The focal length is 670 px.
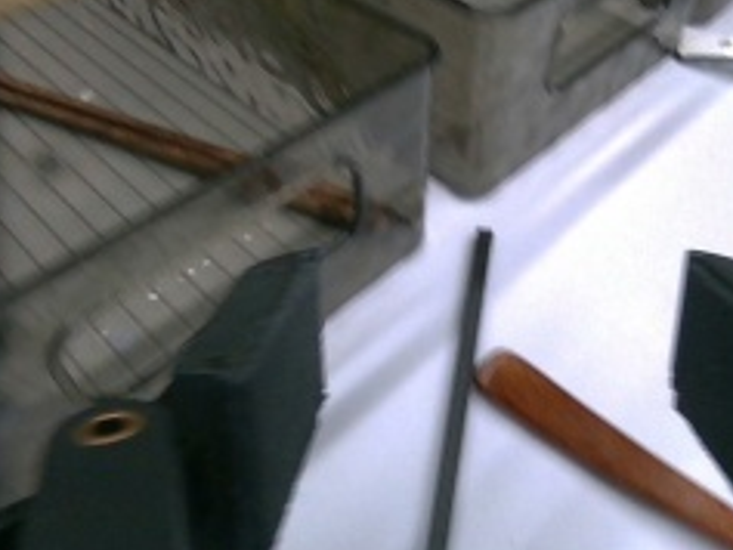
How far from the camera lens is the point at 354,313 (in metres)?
0.217

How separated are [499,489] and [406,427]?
0.101 ft

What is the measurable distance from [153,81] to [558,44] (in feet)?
0.566

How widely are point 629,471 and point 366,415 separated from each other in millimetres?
74

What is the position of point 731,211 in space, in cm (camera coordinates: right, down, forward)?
(13.6, -2.4, 23.5)

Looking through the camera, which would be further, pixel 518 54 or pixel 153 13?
pixel 153 13

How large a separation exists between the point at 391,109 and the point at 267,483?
0.117 meters

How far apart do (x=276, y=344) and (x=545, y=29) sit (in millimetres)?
163

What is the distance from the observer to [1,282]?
23.0 centimetres

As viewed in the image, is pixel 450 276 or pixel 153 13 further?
pixel 153 13

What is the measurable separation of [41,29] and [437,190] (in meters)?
0.208

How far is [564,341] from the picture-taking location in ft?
0.673

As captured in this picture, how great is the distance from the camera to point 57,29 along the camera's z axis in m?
0.322

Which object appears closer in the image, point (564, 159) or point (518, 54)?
point (518, 54)

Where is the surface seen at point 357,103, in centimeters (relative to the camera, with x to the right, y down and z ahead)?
(-0.2, -4.2, 16.3)

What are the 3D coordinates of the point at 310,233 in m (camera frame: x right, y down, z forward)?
(-0.018, -0.015, 0.236)

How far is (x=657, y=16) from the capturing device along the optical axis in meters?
0.257

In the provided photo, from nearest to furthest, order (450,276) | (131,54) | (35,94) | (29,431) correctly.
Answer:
(29,431)
(450,276)
(35,94)
(131,54)

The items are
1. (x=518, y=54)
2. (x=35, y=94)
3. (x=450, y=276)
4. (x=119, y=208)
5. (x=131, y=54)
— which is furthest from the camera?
(x=131, y=54)

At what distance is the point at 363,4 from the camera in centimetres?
18.9

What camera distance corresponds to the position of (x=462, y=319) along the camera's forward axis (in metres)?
0.211

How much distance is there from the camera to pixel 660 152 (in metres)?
0.256

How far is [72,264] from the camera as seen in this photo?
0.133m
